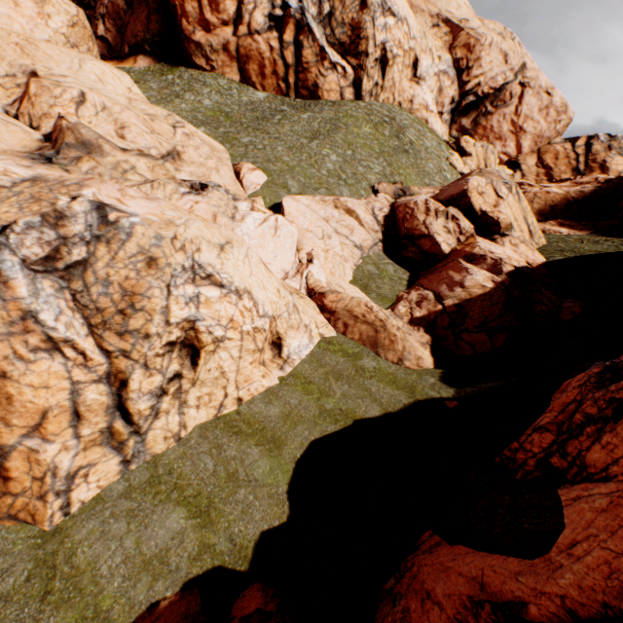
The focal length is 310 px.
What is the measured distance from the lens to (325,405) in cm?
1348

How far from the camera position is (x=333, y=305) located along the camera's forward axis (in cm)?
1755

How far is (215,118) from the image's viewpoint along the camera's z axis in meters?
33.4

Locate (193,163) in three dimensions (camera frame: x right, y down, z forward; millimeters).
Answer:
(-8424, -10574, 22188)

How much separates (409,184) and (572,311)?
22.1 metres

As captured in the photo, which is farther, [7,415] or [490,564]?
[7,415]

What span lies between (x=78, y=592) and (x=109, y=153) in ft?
63.5

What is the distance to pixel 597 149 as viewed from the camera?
178ft

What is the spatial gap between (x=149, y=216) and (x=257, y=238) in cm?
682

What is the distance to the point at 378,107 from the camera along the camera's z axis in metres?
42.0

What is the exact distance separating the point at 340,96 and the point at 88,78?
96.0ft

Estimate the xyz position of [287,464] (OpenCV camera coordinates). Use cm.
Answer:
(-86, 555, 1128)

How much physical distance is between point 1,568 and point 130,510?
3.07 m

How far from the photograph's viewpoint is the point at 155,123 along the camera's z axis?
75.3 feet

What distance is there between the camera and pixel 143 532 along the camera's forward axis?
9203mm

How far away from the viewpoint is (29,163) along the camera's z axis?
48.8ft

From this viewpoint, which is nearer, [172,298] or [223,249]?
[172,298]

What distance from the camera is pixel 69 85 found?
787 inches

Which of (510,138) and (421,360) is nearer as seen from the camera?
(421,360)

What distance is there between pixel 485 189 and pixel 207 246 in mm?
23464

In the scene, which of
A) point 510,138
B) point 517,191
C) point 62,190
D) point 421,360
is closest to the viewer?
point 62,190

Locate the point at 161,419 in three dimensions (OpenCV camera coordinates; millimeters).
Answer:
(-5251, 3755, 10875)

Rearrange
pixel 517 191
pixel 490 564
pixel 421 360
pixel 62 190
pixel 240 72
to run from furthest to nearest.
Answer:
pixel 240 72 > pixel 517 191 > pixel 421 360 > pixel 62 190 > pixel 490 564
